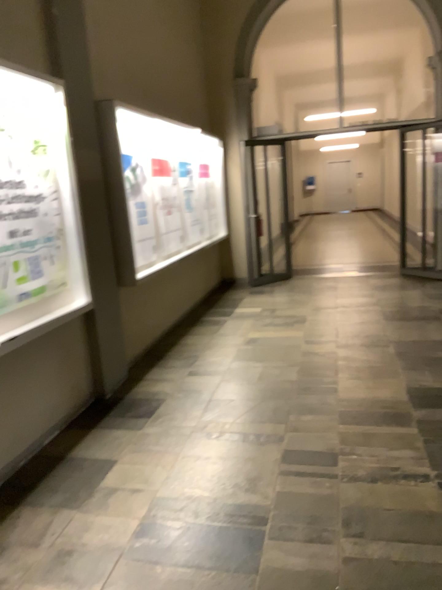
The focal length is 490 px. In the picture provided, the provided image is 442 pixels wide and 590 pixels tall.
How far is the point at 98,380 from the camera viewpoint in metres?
3.71

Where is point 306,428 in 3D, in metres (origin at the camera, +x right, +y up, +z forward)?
(0.53, -0.86, 3.03)

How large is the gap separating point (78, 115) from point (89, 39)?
3.08ft

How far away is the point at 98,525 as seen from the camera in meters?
2.26

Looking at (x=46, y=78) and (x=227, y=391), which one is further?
(x=227, y=391)

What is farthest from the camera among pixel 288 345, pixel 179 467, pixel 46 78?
pixel 288 345

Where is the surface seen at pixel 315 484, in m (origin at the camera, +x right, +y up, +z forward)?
(0.48, -0.97, 2.46)

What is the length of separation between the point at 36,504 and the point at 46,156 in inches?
79.0

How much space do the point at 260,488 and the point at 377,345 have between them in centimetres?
235

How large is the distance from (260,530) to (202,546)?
26cm

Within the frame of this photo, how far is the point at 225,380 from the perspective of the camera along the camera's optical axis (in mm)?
3926

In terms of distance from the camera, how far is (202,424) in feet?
10.5

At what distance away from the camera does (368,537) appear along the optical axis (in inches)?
81.5

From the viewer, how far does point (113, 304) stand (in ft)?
12.8

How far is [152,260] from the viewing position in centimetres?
495

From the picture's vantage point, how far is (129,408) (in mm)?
3547

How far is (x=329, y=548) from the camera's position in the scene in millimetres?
2021

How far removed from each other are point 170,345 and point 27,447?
219 cm

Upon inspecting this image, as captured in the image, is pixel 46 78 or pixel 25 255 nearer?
pixel 25 255

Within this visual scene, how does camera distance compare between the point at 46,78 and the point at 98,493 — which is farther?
the point at 46,78

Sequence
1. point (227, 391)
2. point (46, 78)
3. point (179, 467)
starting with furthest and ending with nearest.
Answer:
point (227, 391)
point (46, 78)
point (179, 467)

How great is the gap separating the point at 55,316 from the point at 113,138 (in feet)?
5.55

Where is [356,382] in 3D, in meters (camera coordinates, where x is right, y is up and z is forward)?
(1.01, -0.70, 3.66)
